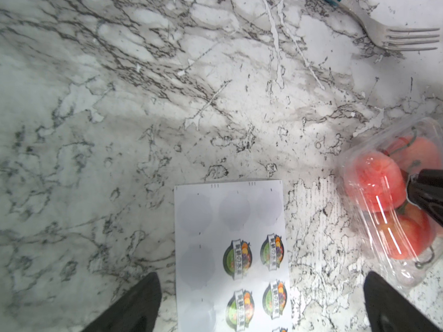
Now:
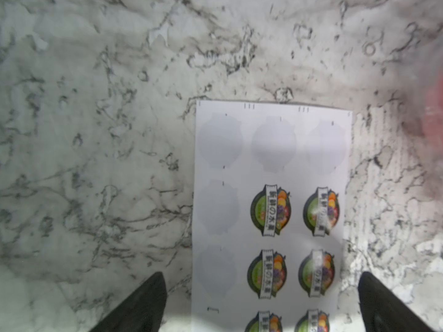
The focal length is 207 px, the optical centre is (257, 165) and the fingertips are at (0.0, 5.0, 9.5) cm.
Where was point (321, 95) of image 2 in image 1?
[293, 169]
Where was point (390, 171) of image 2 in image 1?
[332, 218]
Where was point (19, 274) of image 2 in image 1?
[25, 324]
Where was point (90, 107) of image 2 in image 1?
[131, 167]
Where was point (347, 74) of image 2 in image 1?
[307, 158]
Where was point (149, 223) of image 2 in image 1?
[169, 261]
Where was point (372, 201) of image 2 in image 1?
[323, 238]
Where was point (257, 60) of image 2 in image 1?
[255, 145]
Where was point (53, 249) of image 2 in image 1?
[72, 292]
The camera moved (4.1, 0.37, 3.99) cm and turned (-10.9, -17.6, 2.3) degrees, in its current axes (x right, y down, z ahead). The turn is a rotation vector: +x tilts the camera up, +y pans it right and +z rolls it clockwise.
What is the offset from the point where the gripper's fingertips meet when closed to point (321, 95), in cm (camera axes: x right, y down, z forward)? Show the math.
Match in image 1: (293, 169)
Lens distortion: small
Corrected for the turn = (293, 169) rotated by (10.9, 17.6, -2.3) degrees = (365, 124)
Disparity in x = 365 - 321 = 44 px
Pixels from centre = 365 - 257 = 108 px
Depth = (focal length · move right - pixels from centre · move ahead) / disparity = (207 · 4.1 - 108 · 3.99) / 44 = (848.7 - 430.92) / 44 = 417.78 / 44 = 9.5 cm
Right of the camera ≈ 2.9 cm
Down from the camera ≈ -3.0 cm
From the fingertips = (right, down, depth) - fingertips = (2.9, -3.0, 9.5) - (0.0, 5.0, 9.5) = (2.9, -8.0, 0.0) cm
Would closing now pinch that exact spot? no
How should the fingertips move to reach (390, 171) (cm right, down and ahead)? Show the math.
Match in image 1: (332, 218)
Lens distortion: small
Corrected for the turn = (332, 218) rotated by (10.9, 17.6, -2.3) degrees = (414, 178)
Disparity in x = 414 - 390 = 24 px
Pixels from centre = 414 - 257 = 157 px
Depth = (focal length · move right - pixels from centre · move ahead) / disparity = (207 · 4.1 - 157 · 3.99) / 24 = (848.7 - 626.43) / 24 = 222.27 / 24 = 9.3 cm
Right of the camera = (x - centre x) · depth / focal length = (390 - 257) · 9.3 / 207 = 6.0 cm
Down from the camera = (y - centre y) · depth / focal length = (171 - 165) · 9.3 / 207 = 0.3 cm
From the fingertips = (right, down, depth) - fingertips = (6.0, 0.3, 9.3) - (0.0, 5.0, 9.5) = (6.0, -4.7, -0.2) cm
Would closing now pinch that exact spot? no
